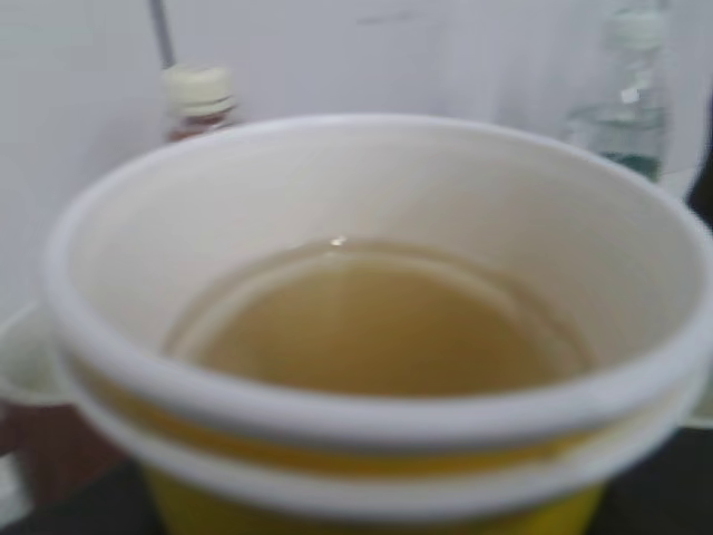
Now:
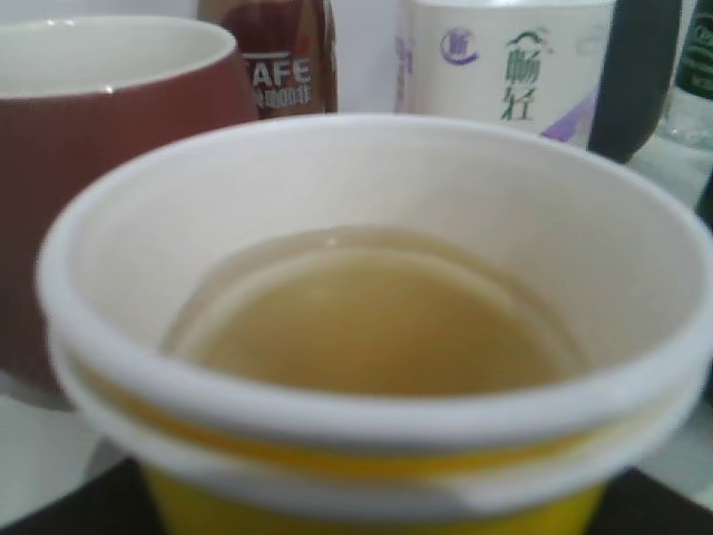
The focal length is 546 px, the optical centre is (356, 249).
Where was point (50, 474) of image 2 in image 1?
out of view
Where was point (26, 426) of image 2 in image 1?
out of view
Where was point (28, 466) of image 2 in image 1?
out of view
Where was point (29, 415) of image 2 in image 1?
out of view
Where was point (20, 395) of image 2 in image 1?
out of view
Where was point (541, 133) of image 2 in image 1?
hidden
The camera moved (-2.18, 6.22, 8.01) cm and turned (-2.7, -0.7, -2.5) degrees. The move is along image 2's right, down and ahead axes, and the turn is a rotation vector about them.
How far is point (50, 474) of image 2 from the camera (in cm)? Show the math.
In image 1: out of view, so can't triangulate
Depth ≈ 12.9 cm
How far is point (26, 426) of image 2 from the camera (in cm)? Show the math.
In image 1: out of view, so can't triangulate
Depth ≈ 14.0 cm
